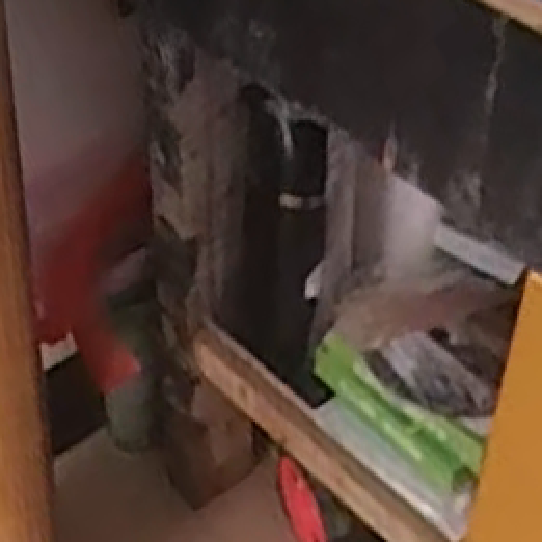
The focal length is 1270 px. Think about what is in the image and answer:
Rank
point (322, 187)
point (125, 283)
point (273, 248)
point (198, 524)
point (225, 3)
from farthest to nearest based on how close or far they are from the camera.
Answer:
point (198, 524) → point (125, 283) → point (273, 248) → point (322, 187) → point (225, 3)

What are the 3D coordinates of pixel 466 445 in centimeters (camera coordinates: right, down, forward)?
(11.9, 10.7, 81.3)

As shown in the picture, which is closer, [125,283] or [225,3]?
[225,3]

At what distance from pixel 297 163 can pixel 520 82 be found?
29.5 centimetres

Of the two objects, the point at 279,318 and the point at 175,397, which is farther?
the point at 175,397

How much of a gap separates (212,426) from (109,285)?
20.6 cm

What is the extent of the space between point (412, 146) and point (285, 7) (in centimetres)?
9.8

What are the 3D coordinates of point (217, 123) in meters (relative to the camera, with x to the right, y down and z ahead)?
(-0.036, -0.098, 0.843)

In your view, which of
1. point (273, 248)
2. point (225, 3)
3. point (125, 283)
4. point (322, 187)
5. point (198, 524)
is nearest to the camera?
point (225, 3)

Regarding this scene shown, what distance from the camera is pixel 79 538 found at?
3.783 ft

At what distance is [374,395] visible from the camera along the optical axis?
862 mm

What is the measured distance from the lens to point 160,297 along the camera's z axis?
1.010 meters

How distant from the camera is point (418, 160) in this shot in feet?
2.112

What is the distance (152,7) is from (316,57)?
0.155 meters

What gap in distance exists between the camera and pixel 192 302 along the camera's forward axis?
0.966 m

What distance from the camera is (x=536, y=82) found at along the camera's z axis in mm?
543

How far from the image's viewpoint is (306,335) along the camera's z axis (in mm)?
920

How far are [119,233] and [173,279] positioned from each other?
3.00 inches

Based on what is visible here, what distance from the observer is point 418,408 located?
0.838 meters

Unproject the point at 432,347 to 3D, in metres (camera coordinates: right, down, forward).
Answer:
(0.100, 0.047, 0.818)

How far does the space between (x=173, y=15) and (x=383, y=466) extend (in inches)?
13.05

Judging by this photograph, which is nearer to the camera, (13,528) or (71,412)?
(13,528)

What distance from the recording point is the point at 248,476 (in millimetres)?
1164
